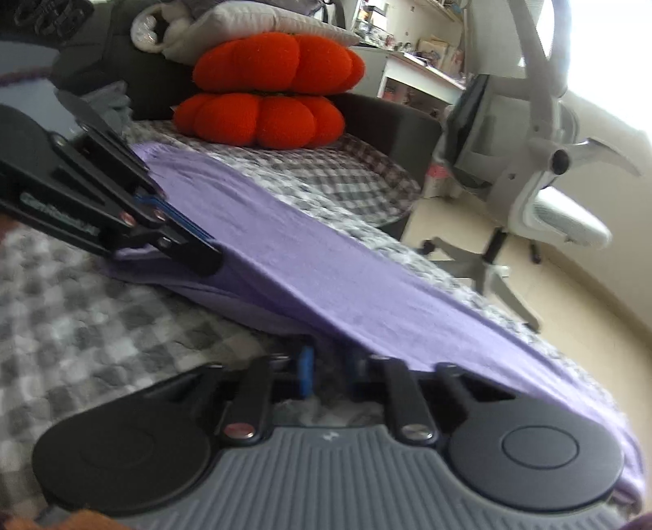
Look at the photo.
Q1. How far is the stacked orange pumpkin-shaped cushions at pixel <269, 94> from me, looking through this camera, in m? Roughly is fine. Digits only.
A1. 0.54

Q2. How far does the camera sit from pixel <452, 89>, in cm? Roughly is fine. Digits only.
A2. 125

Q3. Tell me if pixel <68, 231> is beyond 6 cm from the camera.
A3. Yes.

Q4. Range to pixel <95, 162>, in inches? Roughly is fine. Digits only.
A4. 5

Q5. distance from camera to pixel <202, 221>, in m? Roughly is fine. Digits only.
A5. 0.24

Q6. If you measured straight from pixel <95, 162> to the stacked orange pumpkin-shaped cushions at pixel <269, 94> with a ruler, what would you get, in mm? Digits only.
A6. 516

